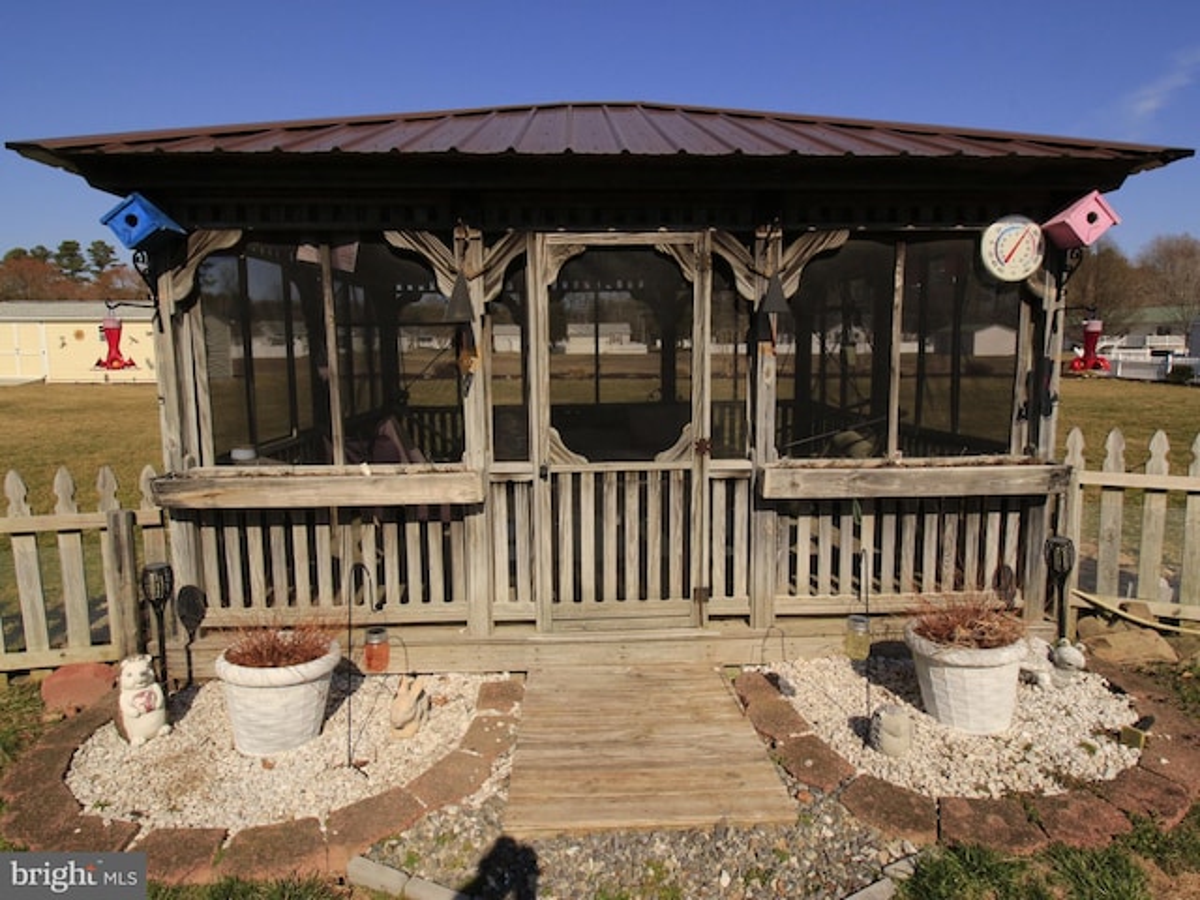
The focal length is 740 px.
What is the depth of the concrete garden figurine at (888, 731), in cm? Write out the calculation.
Edges: (893, 703), (893, 757)
Physical span ≈ 26.1 cm
Apparent span = 757 − 703 = 54 px
Depth = focal length × physical span ÷ apparent span = 740 × 26.1 ÷ 54 = 357.7 cm
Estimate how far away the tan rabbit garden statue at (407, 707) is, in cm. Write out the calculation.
Edges: (411, 677), (408, 737)
Physical span ≈ 31.2 cm
Apparent span = √((411 − 408)² + (737 − 677)²) = 60 px
Depth = focal length × physical span ÷ apparent span = 740 × 31.2 ÷ 60 = 384.8 cm
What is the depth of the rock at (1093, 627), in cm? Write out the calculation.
Edges: (1075, 627), (1110, 627)
Physical span ≈ 23.4 cm
Apparent span = 1110 − 1075 = 35 px
Depth = focal length × physical span ÷ apparent span = 740 × 23.4 ÷ 35 = 494.7 cm
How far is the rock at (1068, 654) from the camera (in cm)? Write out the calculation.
Edges: (1050, 658), (1086, 658)
Physical span ≈ 21.0 cm
Apparent span = 1086 − 1050 = 36 px
Depth = focal length × physical span ÷ apparent span = 740 × 21.0 ÷ 36 = 431.7 cm
